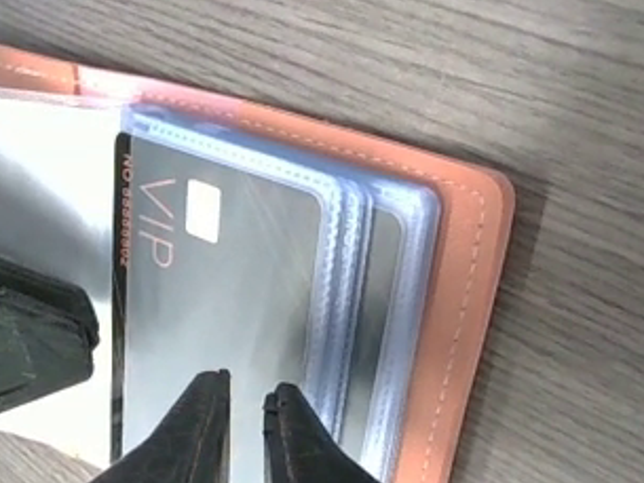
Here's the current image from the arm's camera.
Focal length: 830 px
Q: Please tell me the depth of the spot at pixel (488, 368) as seen from the camera. Report lengths in inches.
A: 5.8 inches
Q: In the actual world, the spot at pixel (256, 182) is how far from the spot at pixel (488, 368), in inches?
A: 2.1 inches
Q: Which has the larger depth value, the spot at pixel (66, 222) or the spot at pixel (324, 384)?
A: the spot at pixel (66, 222)
Q: Estimate the camera's range to the spot at pixel (256, 182). Report lengths in inches.
A: 6.0 inches
Q: Relative to the camera, is the spot at pixel (319, 332) farther off than the spot at pixel (121, 247)?
A: nope
Q: How far is the spot at pixel (442, 169) from me, looking through this camera, in inches?
A: 5.5 inches
